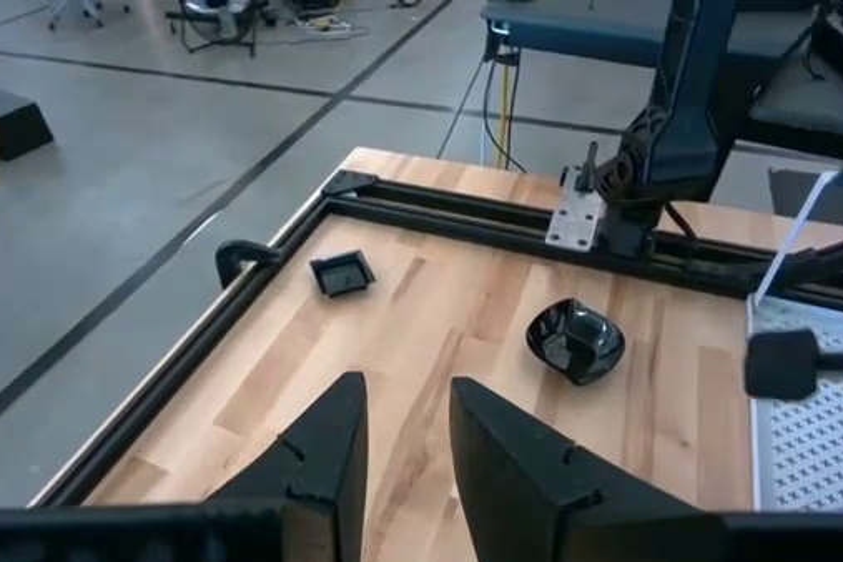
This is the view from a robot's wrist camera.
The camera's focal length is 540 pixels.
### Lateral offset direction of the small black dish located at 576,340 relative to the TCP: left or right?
right

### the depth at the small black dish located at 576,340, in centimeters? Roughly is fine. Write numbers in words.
fifty centimetres

